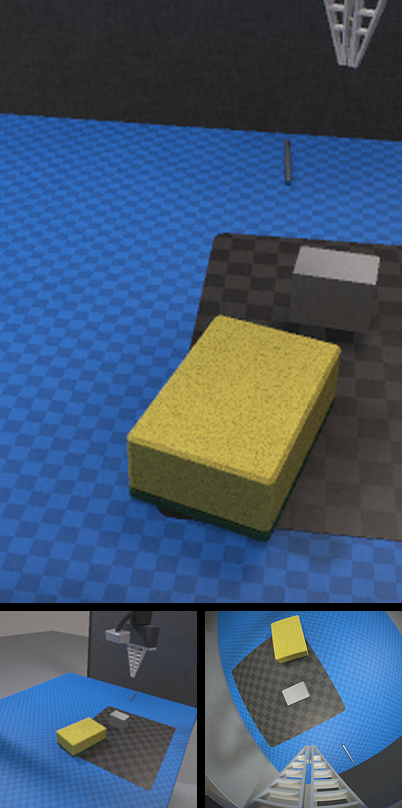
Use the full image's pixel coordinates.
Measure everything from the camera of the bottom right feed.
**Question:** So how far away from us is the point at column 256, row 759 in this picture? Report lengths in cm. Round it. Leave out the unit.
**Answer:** 58

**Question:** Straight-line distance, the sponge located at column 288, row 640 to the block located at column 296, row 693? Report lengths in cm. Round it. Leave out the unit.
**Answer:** 12

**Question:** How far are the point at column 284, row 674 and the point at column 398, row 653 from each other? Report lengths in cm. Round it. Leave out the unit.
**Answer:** 36

